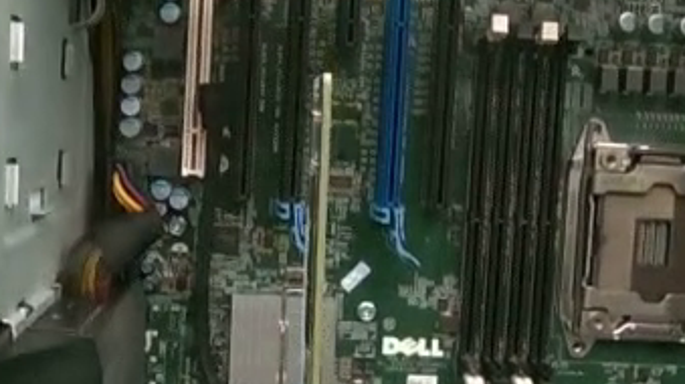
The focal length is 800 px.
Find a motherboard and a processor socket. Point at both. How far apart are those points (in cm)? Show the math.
Motherboard: at (580, 265), depth ≈ 33.9 cm
Processor socket: at (653, 211), depth ≈ 33.9 cm
Offset across the image ≈ 3.9 cm
Depth offset = 33.9 − 33.9 = 0.0 cm
Distance = √(offset across the image² + depth offset²) = √(3.9² + 0.0²) = 3.9 cm
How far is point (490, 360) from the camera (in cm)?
33.9
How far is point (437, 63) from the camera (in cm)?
32.9
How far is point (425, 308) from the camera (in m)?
0.344
